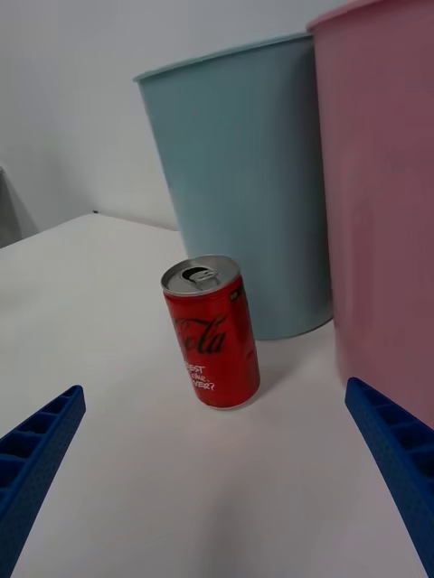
will need to grip the can, how wide is it
[a] 4.9 centimetres
[b] 2.6 centimetres
[c] 9.2 centimetres
[a] 4.9 centimetres
How far from the light blue bin at pixel (244, 181) is the can at pixel (211, 330)?
[a] 10.6 centimetres
[b] 18.5 centimetres
[c] 32.3 centimetres
[d] 6.1 centimetres
[a] 10.6 centimetres
Which one is closer to the lens, the light blue bin at pixel (244, 181) or the pink bin at pixel (385, 199), in this image?
[a] the light blue bin
[b] the pink bin
[b] the pink bin
How long does the can measure from end to end?
[a] 6.3 centimetres
[b] 11.0 centimetres
[b] 11.0 centimetres
